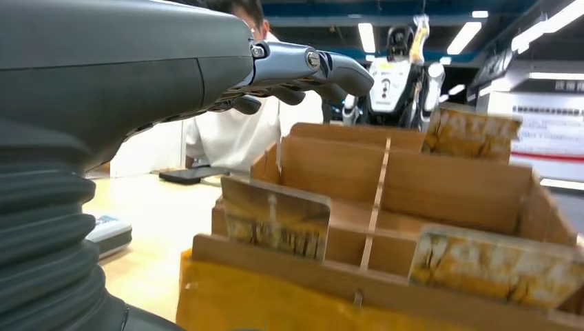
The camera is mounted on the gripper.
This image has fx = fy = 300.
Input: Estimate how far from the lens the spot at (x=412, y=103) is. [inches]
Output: 70.2 in
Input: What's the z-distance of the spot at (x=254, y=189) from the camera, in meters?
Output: 0.148 m
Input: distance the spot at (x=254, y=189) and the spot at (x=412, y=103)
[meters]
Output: 1.838 m
